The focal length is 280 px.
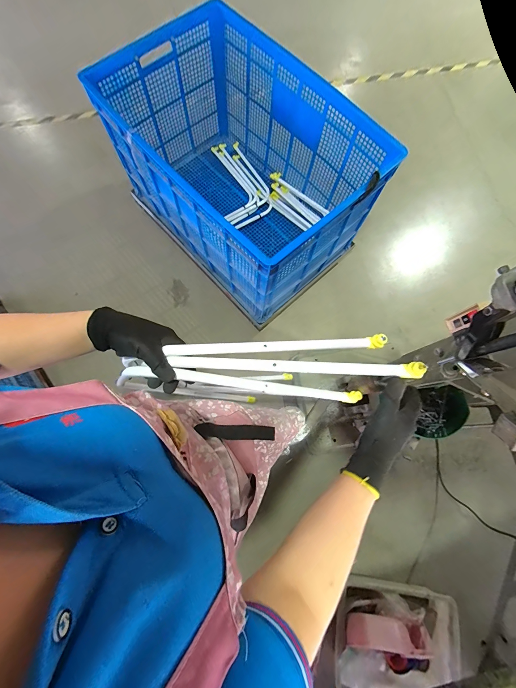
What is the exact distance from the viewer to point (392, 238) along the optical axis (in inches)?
73.46

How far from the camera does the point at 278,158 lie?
1528 mm

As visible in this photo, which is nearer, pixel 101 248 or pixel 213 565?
pixel 213 565

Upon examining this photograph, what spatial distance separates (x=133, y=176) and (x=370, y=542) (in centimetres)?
227.1

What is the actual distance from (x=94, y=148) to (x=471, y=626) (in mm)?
3340

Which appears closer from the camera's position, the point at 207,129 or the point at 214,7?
the point at 214,7

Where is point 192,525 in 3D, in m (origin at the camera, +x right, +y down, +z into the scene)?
(-0.048, 0.132, 0.197)

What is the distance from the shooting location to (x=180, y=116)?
57.33 inches

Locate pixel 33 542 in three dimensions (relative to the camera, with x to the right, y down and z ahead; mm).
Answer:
(-128, 113, 152)

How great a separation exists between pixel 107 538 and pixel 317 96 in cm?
151.6

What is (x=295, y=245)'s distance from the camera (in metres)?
0.872

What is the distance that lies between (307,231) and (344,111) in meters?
0.590

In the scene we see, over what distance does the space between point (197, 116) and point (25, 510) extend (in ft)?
6.253

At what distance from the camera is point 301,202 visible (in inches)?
61.80

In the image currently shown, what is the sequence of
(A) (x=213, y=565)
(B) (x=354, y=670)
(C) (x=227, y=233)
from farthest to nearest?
1. (B) (x=354, y=670)
2. (C) (x=227, y=233)
3. (A) (x=213, y=565)

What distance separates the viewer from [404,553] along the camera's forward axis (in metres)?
1.354

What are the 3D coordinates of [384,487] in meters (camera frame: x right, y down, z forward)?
(0.663, 0.760, 1.457)

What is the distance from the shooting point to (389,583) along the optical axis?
4.059 ft

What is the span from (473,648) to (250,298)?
1.915 metres

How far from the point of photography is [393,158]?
1028 mm

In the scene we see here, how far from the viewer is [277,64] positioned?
119.1 cm

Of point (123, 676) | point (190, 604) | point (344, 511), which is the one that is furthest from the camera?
point (344, 511)

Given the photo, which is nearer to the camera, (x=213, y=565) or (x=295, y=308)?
(x=213, y=565)
